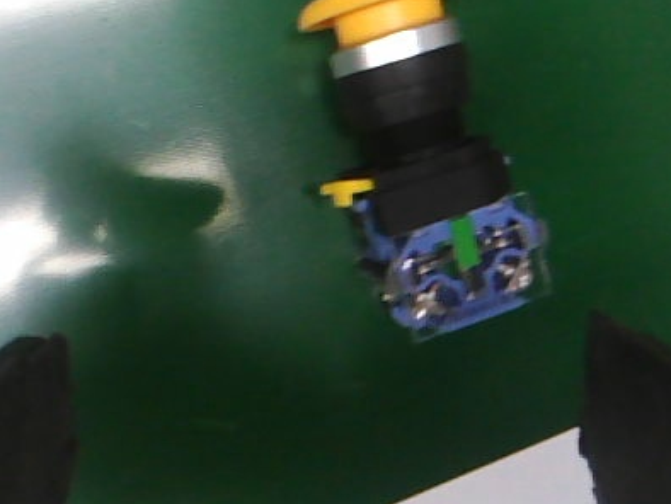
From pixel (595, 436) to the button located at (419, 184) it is 0.064 m.
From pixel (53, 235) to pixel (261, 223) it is 0.045 m.
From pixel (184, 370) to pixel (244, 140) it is 0.053 m.
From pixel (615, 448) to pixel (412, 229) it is 0.066 m.
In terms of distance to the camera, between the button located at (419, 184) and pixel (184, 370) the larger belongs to pixel (184, 370).
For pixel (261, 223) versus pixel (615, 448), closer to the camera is pixel (615, 448).
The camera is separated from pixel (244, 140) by 0.187 m.
